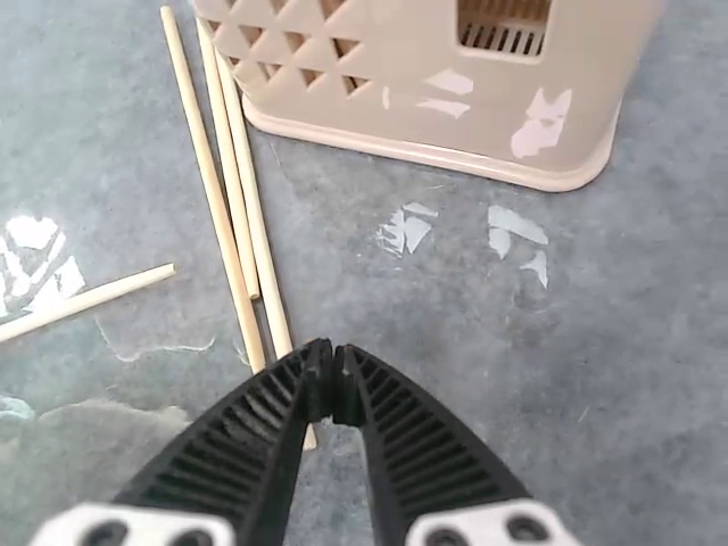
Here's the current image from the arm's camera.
- If I'm looking through this camera, how far away is the basket at (x=455, y=80) (mm)? Reply in plain English.
- The basket at (x=455, y=80) sits 153 millimeters from the camera.
- How much farther off is the spot at pixel (x=580, y=427) than the spot at pixel (x=638, y=42) (mm)? Reply in plain English.
- The spot at pixel (x=580, y=427) sits deeper in the scene than the spot at pixel (x=638, y=42), by 26 millimeters.
- Say whether the spot at pixel (x=36, y=192) sits closer to the lens than the spot at pixel (x=650, y=192) does. True or false?
- false
- how far apart the spot at pixel (x=580, y=427) and the basket at (x=455, y=80)
I need it in mm. Reply in plain English.
- The Euclidean distance from the spot at pixel (x=580, y=427) to the basket at (x=455, y=80) measures 110 millimeters.
- Compute the depth of the spot at pixel (x=408, y=300) in camera coordinates. I need it in mm. Reply in plain English.
- The distance between the lens and the spot at pixel (x=408, y=300) is 178 millimeters.
